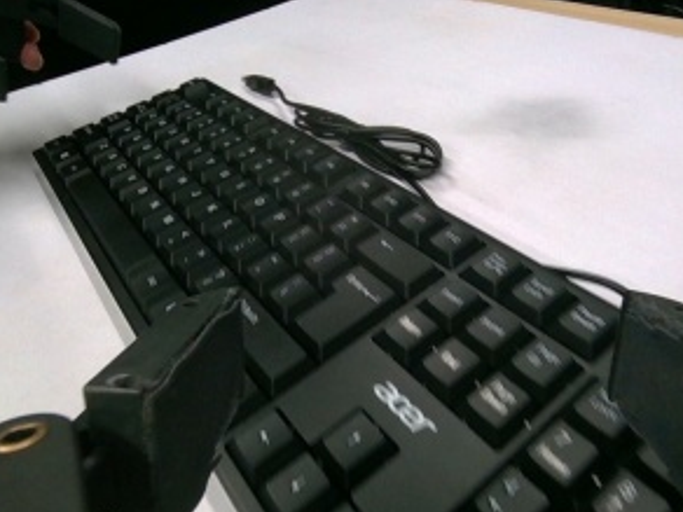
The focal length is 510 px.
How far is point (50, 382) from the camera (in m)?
0.201
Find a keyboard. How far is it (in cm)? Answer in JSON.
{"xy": [433, 440], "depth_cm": 14.2}
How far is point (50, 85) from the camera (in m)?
0.475
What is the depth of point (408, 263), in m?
0.191
